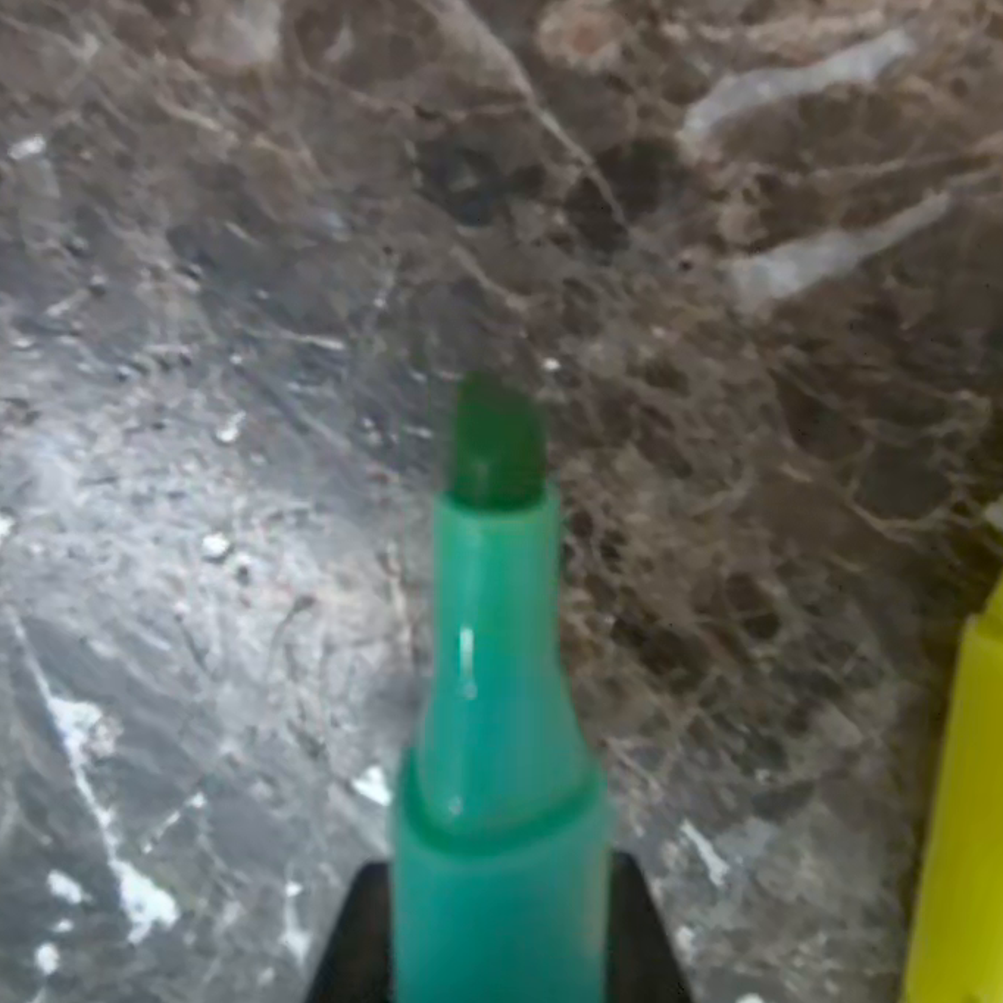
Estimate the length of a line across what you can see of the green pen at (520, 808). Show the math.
True size: about 1.7 cm
Edge pixels: (396, 808), (608, 808)
Apparent size = 608 - 396 = 212 px
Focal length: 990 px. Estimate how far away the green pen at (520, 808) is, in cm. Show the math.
Distance = focal length * true size / apparent size = 990 * 1.7 / 212 = 7.9 cm
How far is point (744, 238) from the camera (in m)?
0.104
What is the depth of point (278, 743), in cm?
12.0
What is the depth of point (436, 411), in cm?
11.1
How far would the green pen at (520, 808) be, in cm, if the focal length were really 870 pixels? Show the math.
Distance = focal length * true size / apparent size = 870 * 1.7 / 212 = 7.0 cm
